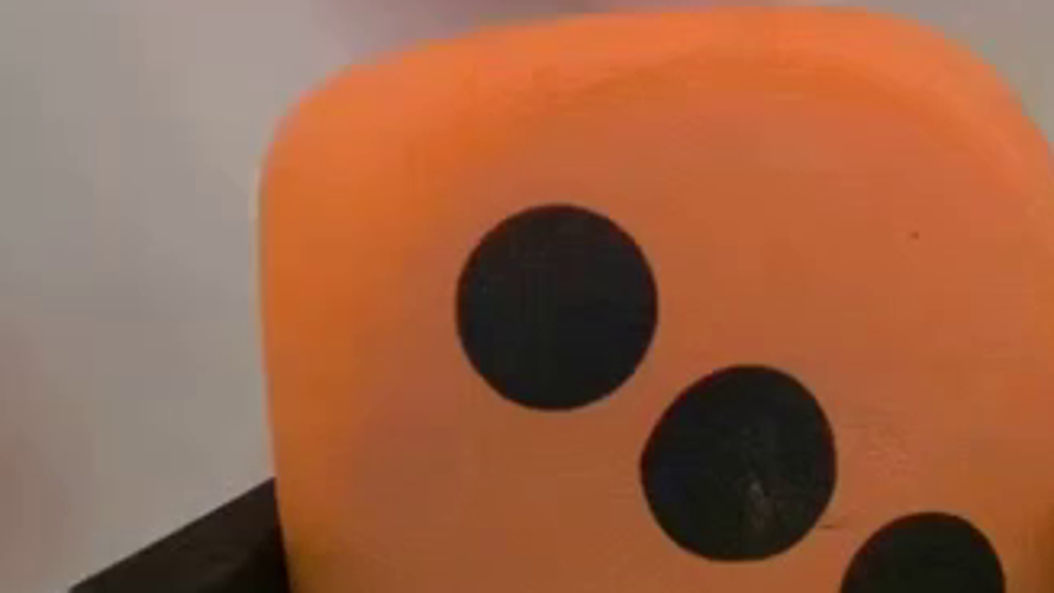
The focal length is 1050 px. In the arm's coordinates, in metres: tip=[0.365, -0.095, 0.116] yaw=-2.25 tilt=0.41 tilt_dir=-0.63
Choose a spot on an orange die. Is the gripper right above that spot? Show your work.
Orange die: pixel (684, 352)
Spot straight below the gripper: (705, 510)
Gap right in the image ≈ -0.004 m
Gap up in the image ≈ 0.016 m
Image right, in the arm's axes = (cos(yaw), sin(yaw)) = (cos(-2.25), sin(-2.25)) = (-0.628, -0.778)
Image up, in the arm's axes = (-sin(yaw), cos(yaw)) = (0.778, -0.628)
Move = gap right · image right + gap up · image up = -0.004 · (-0.628, -0.778) + 0.016 · (0.778, -0.628) = (0.015, -0.007) m
Goal = tip + move = (0.365, -0.095) + (0.015, -0.007) = (0.380, -0.102) m
Distance to move = √(0.015² + (-0.007)²) = 0.017 m
Lined up (within 0.02 m)? 0.017 < 0.02, so yes
